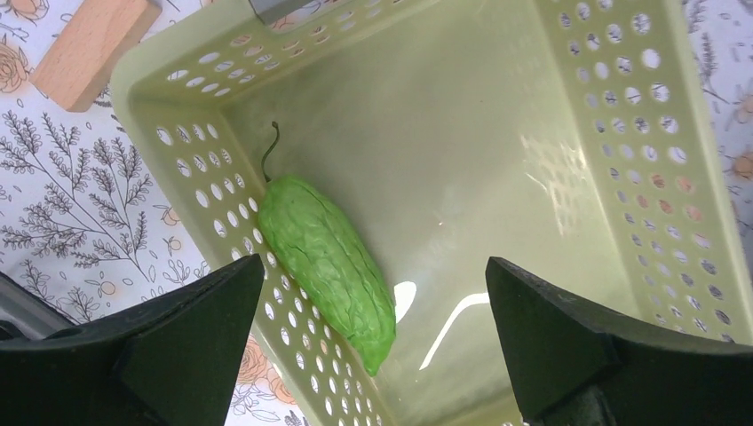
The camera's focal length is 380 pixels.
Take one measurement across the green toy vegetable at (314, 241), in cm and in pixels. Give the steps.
Physical span ≈ 12.5 cm
Edges: (263, 172), (391, 343)
Span in the image = √((391 - 263)² + (343 - 172)²) = 214 px
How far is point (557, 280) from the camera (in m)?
0.253
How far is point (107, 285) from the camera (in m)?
0.244
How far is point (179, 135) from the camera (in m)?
0.171
